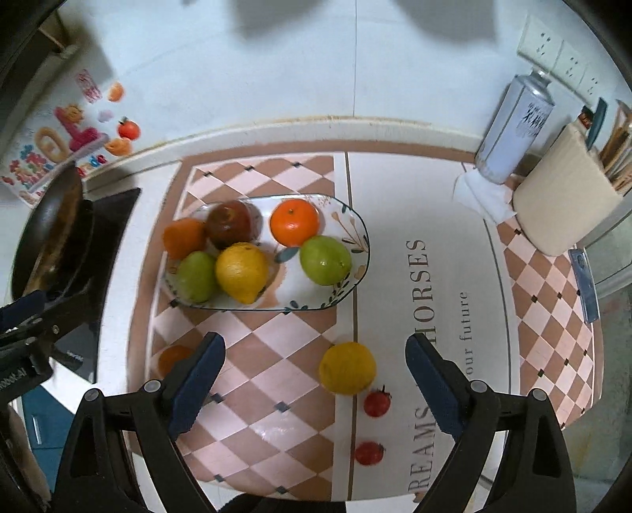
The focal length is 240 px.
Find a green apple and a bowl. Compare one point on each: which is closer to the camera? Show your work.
Green apple: at (326, 259), depth ≈ 25.3 cm
Bowl: at (288, 291), depth ≈ 29.2 cm
Depths: 25.3 < 29.2
Closer: green apple
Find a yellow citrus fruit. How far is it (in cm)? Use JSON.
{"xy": [347, 369], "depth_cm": 21.6}
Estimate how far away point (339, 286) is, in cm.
28.2
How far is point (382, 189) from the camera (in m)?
0.352
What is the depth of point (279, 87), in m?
0.306
